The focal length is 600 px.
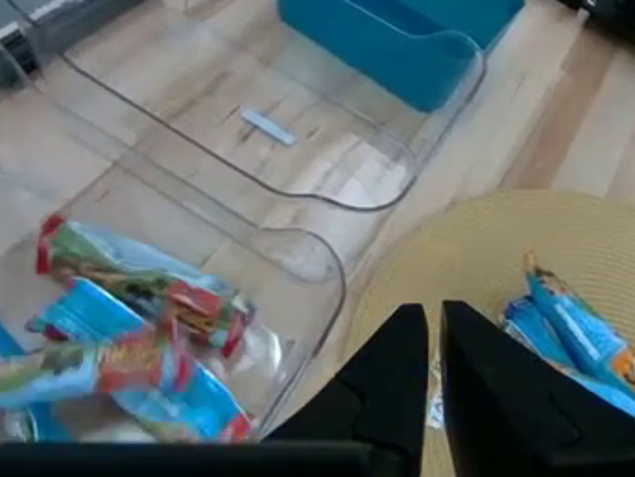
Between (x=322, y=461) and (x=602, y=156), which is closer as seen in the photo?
(x=322, y=461)

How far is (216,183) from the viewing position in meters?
0.419

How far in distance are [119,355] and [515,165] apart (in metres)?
0.330

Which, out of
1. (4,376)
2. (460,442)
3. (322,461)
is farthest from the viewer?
(4,376)

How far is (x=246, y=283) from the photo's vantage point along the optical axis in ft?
1.258

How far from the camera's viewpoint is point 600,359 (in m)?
0.349

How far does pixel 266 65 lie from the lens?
48.5cm

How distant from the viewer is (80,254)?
0.350 m

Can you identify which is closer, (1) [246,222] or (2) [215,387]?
(2) [215,387]

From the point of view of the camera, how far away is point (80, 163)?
410 mm

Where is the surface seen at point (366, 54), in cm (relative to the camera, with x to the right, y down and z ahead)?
(4.0, -14.7, 47.5)

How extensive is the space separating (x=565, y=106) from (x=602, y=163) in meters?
0.066

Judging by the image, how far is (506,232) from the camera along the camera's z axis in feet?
1.428

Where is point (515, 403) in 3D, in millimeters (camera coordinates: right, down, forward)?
(23, 19, 66)

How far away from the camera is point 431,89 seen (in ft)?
1.502

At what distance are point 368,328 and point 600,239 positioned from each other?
20.7 cm

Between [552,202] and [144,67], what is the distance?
13.04 inches
